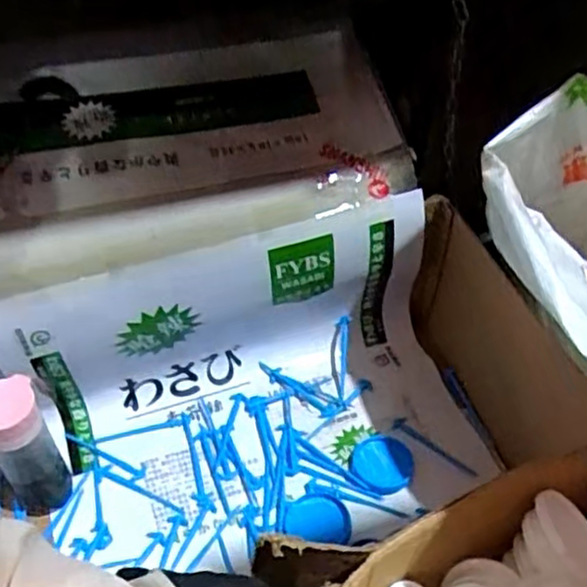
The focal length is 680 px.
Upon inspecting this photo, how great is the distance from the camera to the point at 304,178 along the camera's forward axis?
0.833 metres

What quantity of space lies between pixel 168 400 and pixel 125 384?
0.063 metres

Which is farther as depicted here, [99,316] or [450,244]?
[450,244]

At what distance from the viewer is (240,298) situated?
852 mm

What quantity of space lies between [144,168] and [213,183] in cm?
7.8

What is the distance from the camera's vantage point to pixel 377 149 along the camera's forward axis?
876mm

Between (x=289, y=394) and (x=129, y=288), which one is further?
(x=289, y=394)

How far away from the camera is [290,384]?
3.095 feet

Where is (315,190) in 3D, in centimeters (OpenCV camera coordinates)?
(2.8, -12.5, 83.4)

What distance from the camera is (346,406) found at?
0.920 meters

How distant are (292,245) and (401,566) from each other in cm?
46.2

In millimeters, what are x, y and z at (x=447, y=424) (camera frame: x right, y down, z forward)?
(211, 178, 909)

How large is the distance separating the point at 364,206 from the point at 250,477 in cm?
37.3

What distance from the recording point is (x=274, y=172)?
0.818 meters

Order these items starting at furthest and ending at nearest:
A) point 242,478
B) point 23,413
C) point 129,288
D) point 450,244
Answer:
point 450,244 > point 242,478 > point 129,288 > point 23,413

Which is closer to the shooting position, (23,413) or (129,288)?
(23,413)

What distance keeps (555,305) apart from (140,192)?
1.517 ft

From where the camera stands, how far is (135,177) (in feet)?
2.513

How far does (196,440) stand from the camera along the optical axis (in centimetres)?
88.8

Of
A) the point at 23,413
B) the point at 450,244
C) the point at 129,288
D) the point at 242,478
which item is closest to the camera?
the point at 23,413

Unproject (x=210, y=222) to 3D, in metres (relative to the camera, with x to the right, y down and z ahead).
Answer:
(-0.095, -0.081, 0.779)

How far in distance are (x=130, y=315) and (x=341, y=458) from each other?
328 millimetres

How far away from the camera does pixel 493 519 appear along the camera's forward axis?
1.609 feet
